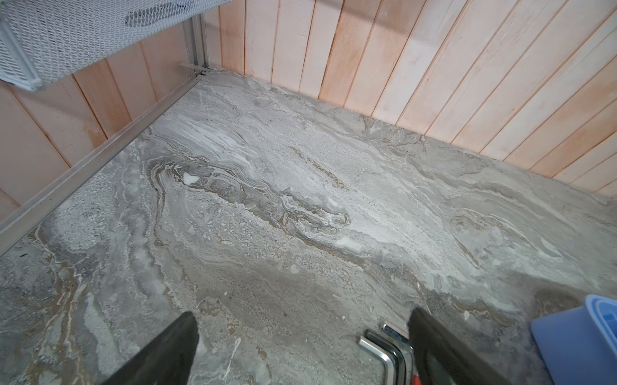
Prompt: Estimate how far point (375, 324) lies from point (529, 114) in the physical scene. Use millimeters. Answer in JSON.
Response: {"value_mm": 562}

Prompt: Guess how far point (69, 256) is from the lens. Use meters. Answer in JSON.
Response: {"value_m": 0.214}

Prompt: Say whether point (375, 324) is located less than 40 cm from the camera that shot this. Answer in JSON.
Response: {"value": true}

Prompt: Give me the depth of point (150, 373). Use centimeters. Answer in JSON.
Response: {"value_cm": 6.6}

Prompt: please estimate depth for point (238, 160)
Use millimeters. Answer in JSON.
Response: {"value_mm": 335}

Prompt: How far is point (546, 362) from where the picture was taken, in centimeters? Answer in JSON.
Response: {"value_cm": 24.0}

